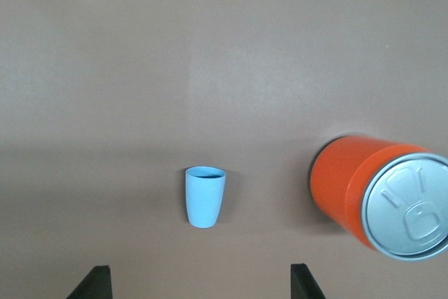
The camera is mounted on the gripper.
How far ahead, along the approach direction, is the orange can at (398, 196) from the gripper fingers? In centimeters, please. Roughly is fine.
27 centimeters.
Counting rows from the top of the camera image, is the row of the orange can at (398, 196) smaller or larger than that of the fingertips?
The row number is smaller for the orange can at (398, 196).
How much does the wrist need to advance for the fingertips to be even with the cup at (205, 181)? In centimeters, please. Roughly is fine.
About 40 centimeters.
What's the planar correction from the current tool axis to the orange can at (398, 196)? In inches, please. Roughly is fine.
Move 11 inches to the right and 1 inch down.
